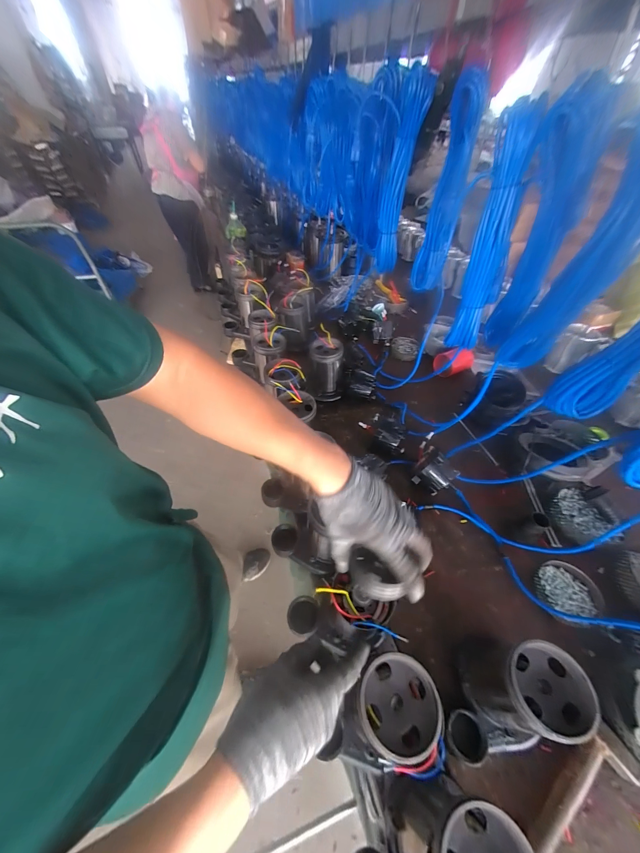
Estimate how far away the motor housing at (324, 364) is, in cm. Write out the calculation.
Opposite edges: (324, 336), (324, 401)
Physical size ≈ 18.5 cm
Size in the image = 401 - 336 = 65 px
Focal length ≈ 300 px
Depth = focal length × physical size / size in the image = 300 × 18.5 / 65 = 85.4 cm
